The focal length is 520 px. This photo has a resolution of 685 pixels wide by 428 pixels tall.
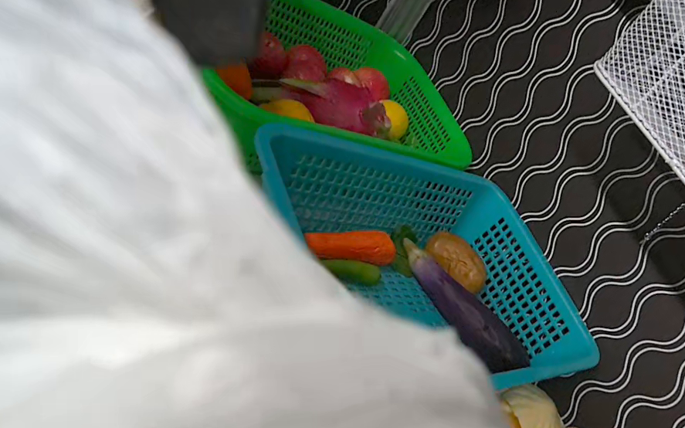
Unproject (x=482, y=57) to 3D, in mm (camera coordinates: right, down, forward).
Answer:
(201, -207, 725)

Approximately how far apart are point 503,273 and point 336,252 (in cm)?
22.3

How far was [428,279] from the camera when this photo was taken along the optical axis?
0.593 metres

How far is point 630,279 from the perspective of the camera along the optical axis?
0.519 meters

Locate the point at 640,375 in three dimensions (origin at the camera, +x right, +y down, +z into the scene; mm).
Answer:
(322, 164, 495)

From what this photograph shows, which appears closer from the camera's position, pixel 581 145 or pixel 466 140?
pixel 581 145

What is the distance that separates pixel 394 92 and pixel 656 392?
54.9cm

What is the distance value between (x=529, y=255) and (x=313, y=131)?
11.50 inches

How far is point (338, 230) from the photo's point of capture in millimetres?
579

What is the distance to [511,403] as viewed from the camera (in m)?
0.509

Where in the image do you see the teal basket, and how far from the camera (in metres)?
(517, 283), 0.609 metres

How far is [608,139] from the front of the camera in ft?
1.839

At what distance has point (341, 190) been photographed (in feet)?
1.814

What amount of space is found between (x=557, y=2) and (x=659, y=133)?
1.052ft

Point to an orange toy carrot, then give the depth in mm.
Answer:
[350,247], 555 mm

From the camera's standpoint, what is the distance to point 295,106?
59.7 centimetres

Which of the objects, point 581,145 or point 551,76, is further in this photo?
point 551,76

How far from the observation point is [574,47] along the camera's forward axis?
61.0cm
